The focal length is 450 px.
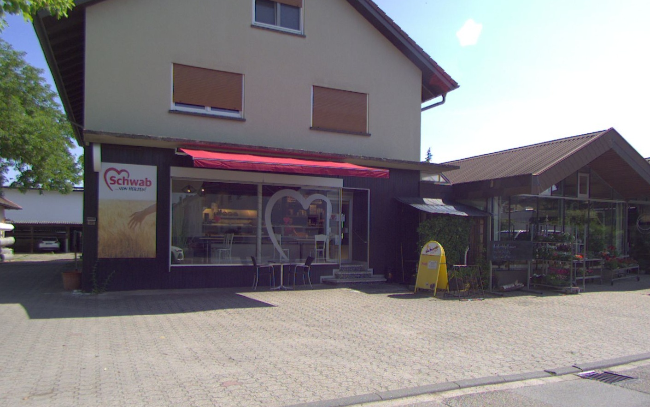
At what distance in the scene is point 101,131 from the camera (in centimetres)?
1030

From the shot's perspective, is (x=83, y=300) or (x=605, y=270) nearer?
(x=83, y=300)

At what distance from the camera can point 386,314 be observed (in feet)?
29.5

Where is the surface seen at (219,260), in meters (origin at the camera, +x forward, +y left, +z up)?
(14.68, 3.49, -1.77)

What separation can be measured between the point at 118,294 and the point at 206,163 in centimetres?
395

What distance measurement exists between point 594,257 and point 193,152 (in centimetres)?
1419

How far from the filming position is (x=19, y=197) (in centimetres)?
4521

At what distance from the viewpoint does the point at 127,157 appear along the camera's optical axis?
37.1ft

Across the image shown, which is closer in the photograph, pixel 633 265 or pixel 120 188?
pixel 120 188

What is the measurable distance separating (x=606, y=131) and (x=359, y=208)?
7.84 meters

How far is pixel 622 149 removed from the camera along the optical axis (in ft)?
48.3

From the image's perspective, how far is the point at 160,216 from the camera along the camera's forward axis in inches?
456

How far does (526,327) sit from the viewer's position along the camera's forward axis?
26.6 ft

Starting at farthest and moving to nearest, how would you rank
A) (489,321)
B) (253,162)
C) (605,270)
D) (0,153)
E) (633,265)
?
(0,153), (633,265), (605,270), (253,162), (489,321)

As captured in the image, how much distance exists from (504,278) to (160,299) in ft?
34.1

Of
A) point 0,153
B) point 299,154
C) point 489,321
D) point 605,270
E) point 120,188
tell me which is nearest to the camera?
point 489,321

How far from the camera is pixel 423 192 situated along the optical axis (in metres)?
15.2

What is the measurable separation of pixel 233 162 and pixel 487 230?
8.59 m

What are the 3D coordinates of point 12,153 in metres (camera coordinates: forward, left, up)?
(32.62, 22.93, 3.53)

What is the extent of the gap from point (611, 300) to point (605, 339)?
480cm

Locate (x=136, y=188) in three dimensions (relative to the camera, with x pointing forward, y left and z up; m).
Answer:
(11.31, 4.77, 0.35)

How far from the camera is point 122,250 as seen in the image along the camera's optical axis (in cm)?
1109

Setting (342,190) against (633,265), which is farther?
(633,265)
